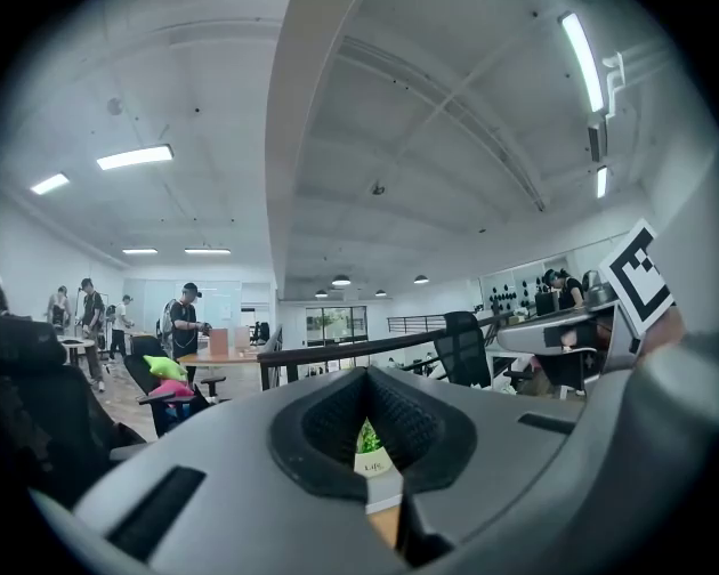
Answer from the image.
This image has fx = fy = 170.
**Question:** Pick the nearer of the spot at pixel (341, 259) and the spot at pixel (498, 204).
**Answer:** The spot at pixel (498, 204) is in front.

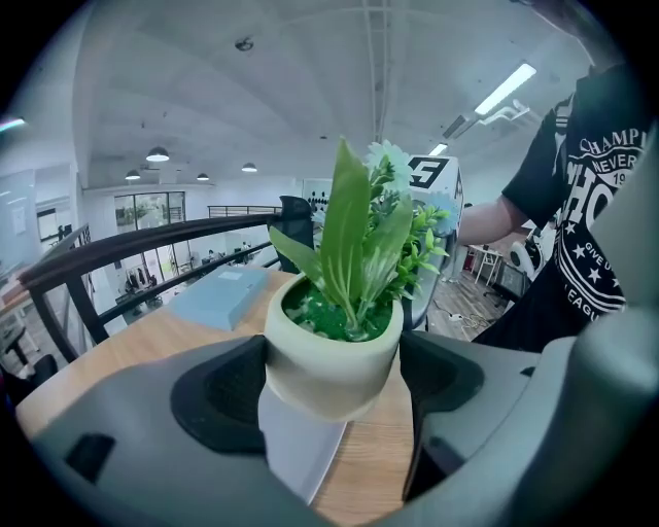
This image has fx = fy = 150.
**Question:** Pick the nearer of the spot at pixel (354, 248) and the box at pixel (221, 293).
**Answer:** The spot at pixel (354, 248) is in front.

